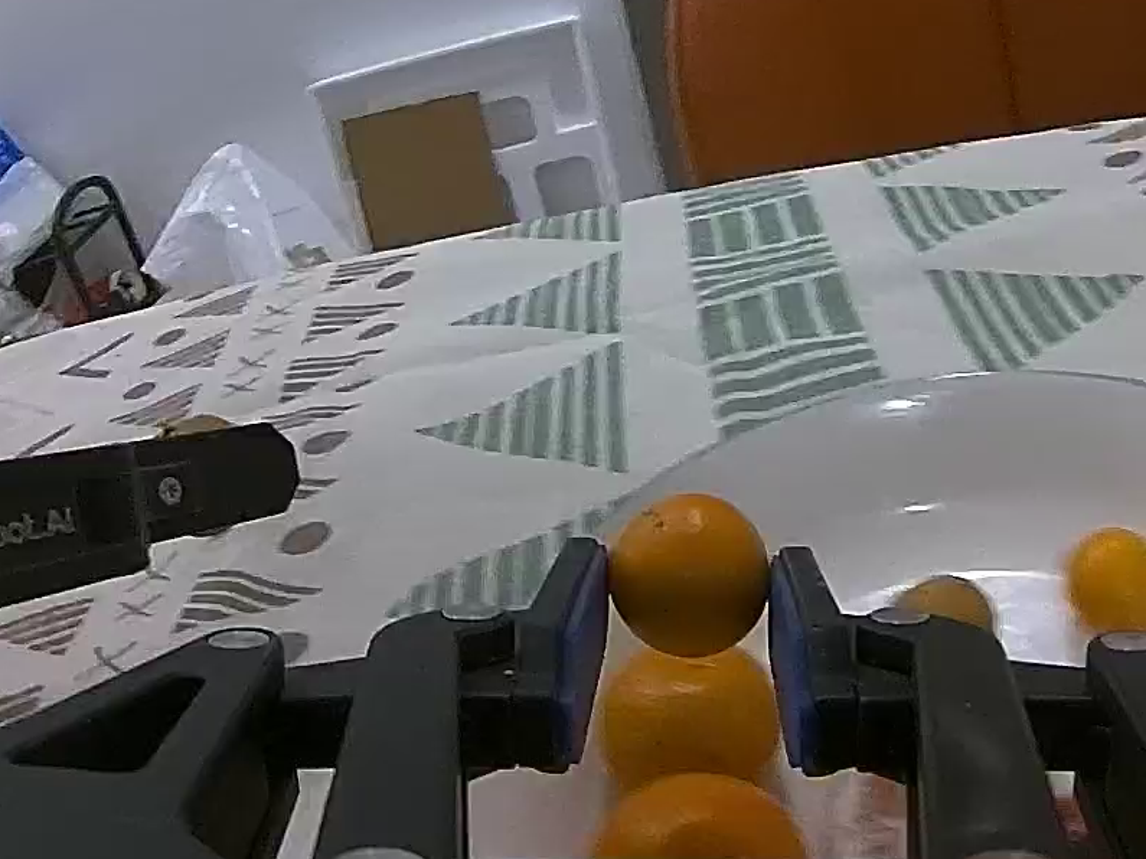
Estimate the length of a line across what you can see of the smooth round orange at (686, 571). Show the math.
Actual size ≈ 2.0 cm
Opposite edges: (634, 519), (747, 632)
Size in the image = √((747 - 634)² + (632 - 519)²) = 160 px
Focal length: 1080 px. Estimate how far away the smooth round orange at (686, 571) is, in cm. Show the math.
Depth = focal length × actual size / size in the image = 1080 × 2.0 / 160 = 13.5 cm
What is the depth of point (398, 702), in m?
0.076
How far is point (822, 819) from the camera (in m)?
0.189
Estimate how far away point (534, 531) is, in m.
0.310
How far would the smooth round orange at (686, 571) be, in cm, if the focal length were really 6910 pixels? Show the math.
Depth = focal length × actual size / size in the image = 6910 × 2.0 / 160 = 86.4 cm
